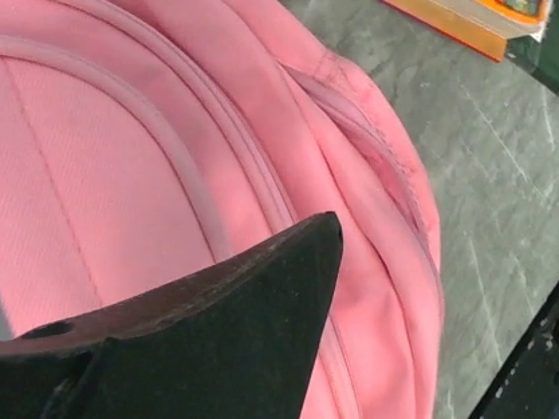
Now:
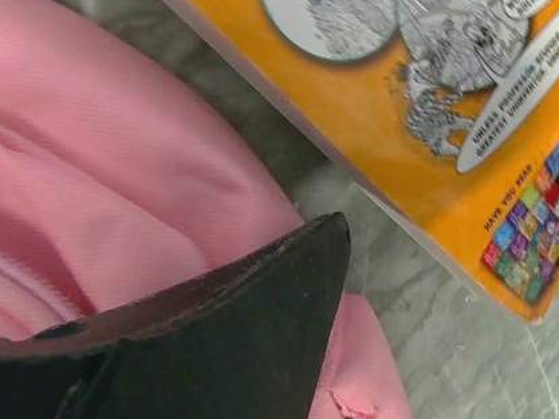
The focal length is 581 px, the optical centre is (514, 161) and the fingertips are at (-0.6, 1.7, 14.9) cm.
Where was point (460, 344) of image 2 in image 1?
[428, 120]
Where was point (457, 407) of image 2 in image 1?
[440, 168]
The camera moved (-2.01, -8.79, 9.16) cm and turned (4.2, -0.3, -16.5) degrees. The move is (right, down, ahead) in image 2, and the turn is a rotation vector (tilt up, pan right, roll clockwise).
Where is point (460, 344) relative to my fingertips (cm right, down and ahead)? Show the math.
Same point in image 1: (428, 120)
Lens distortion: small
Corrected for the turn = (428, 120) rotated by (-4.2, 0.3, 16.5) degrees = (440, 140)
Parallax in y = 140 - 344 = -204 px
Pixels from centre = 140 - 161 = -21 px
Depth = (focal length · move down - pixels from centre · move ahead) / parallax = (581 · (-8.79) - (-21) · 9.16) / (-204) = (-5106.99 - (-192.36)) / (-204) = -4914.63 / (-204) = 24.1 cm
Right of the camera = (x - centre x) · depth / focal length = (460 - 514) · 24.1 / 581 = -2.2 cm
Down from the camera = (y - centre y) · depth / focal length = (344 - 161) · 24.1 / 581 = 7.6 cm
From the fingertips = (right, down, depth) - fingertips = (-2.2, 7.6, 24.1) - (-0.6, 1.7, 14.9) = (-1.6, 5.9, 9.2) cm
Between the fingers? no
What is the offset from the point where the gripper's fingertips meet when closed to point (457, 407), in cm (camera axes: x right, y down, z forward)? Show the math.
Same point in image 1: (440, 168)
Lens distortion: small
Corrected for the turn = (440, 168) rotated by (-4.2, 0.3, 16.5) degrees = (438, 189)
Parallax in y = 189 - 407 = -218 px
Pixels from centre = 189 - 161 = 28 px
Depth = (focal length · move down - pixels from centre · move ahead) / parallax = (581 · (-8.79) - 28 · 9.16) / (-218) = (-5106.99 - 256.48) / (-218) = -5363.47 / (-218) = 24.6 cm
Right of the camera = (x - centre x) · depth / focal length = (457 - 514) · 24.6 / 581 = -2.4 cm
Down from the camera = (y - centre y) · depth / focal length = (407 - 161) · 24.6 / 581 = 10.4 cm
From the fingertips = (right, down, depth) - fingertips = (-2.4, 10.4, 24.6) - (-0.6, 1.7, 14.9) = (-1.8, 8.7, 9.7) cm
Between the fingers? no
